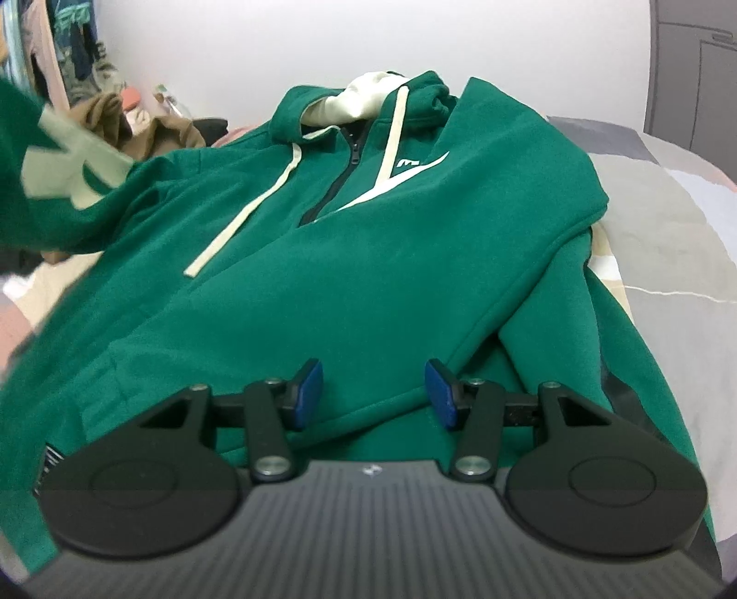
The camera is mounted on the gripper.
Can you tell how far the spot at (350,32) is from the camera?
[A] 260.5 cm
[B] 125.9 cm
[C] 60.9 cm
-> [B] 125.9 cm
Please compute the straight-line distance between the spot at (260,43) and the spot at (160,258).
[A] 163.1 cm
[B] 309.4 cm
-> [A] 163.1 cm
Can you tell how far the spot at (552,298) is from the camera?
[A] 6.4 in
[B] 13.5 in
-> [A] 6.4 in
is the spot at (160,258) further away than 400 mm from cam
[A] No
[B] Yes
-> [A] No
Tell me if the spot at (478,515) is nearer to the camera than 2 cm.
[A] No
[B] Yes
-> [A] No
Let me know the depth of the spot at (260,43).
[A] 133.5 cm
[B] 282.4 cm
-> [A] 133.5 cm
